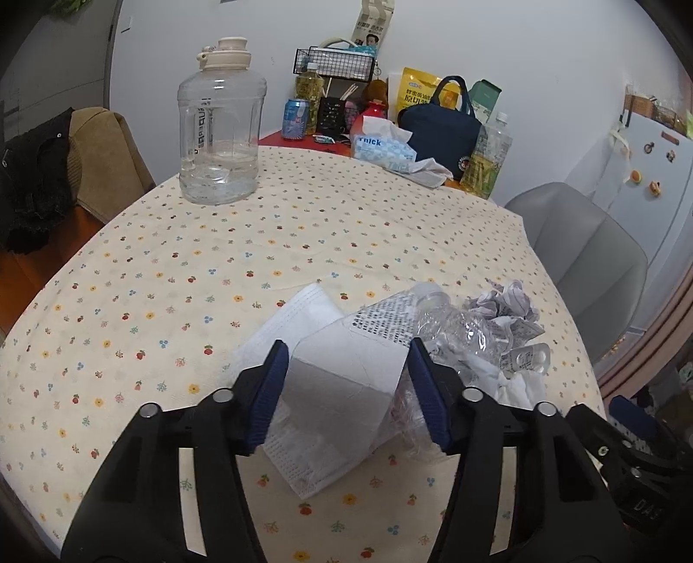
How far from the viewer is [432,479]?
129 mm

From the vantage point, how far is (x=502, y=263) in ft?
1.17

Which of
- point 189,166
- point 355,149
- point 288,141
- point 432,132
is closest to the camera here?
point 189,166

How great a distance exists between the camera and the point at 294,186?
0.40 metres

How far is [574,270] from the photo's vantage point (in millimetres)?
508

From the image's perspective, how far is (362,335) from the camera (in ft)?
0.39

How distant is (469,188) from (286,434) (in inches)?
25.92

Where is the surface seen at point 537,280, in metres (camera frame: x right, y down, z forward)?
(0.308, 0.005, 0.348)

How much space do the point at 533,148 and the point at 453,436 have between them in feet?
3.95

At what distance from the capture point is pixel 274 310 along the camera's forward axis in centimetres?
21.2

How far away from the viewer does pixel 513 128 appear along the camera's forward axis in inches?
30.72

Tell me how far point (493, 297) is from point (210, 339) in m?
0.23

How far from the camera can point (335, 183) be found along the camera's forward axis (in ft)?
1.42

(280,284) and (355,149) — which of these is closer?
(280,284)

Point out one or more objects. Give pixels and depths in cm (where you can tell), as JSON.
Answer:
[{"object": "white folded paper", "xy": [342, 381], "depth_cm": 10.9}, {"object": "large water jug", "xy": [221, 126]}]

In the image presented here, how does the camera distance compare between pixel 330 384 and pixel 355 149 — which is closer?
pixel 330 384

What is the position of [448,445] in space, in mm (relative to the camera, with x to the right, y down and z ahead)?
(29, 48, 61)

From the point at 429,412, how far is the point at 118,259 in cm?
30.8
